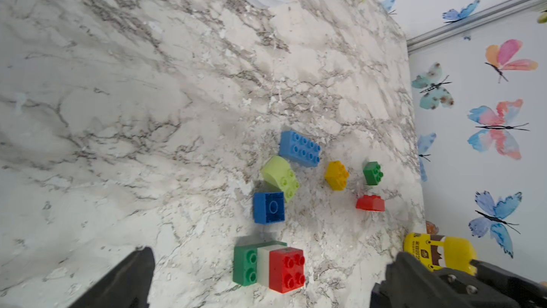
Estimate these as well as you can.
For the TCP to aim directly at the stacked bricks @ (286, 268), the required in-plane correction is two centimetres right and fifteen centimetres down.
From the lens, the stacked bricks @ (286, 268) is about twenty-five centimetres away.
